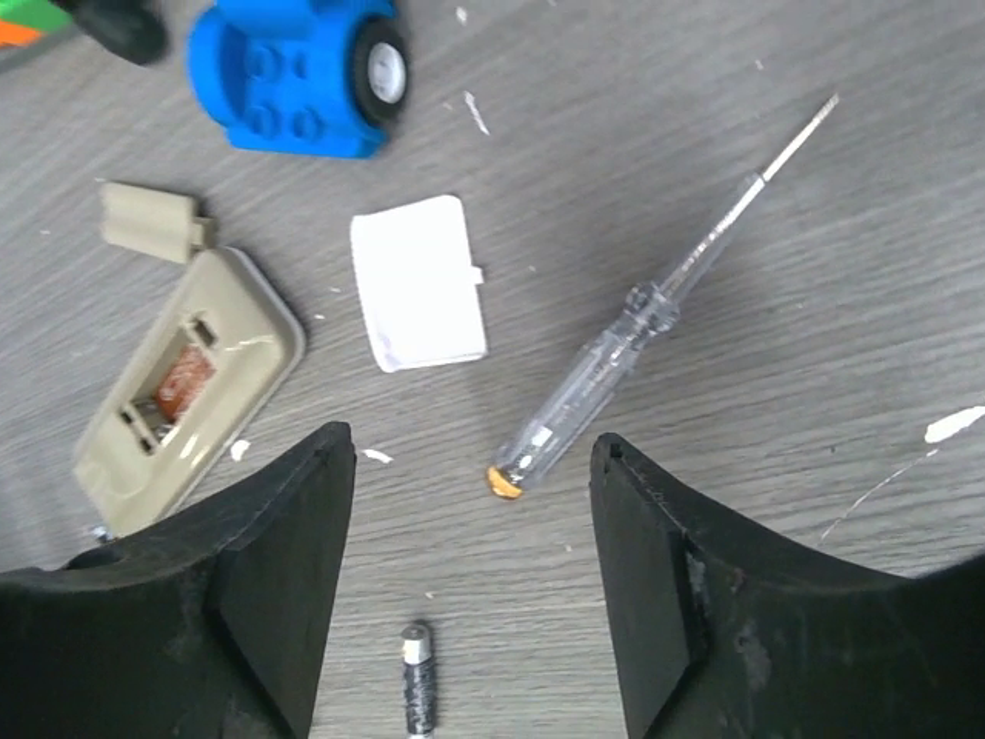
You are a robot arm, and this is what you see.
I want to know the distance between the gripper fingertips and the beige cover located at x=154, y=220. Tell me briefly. 165 millimeters in a straight line.
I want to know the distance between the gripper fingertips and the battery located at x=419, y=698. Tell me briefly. 124 millimeters in a straight line.
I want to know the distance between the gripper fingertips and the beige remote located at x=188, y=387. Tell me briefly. 138 millimeters in a straight line.
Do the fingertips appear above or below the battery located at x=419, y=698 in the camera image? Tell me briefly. In the camera image, the fingertips are above the battery located at x=419, y=698.
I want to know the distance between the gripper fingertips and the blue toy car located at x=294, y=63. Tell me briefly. 119 millimeters in a straight line.
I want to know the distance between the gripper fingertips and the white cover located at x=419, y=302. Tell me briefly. 68 millimeters in a straight line.
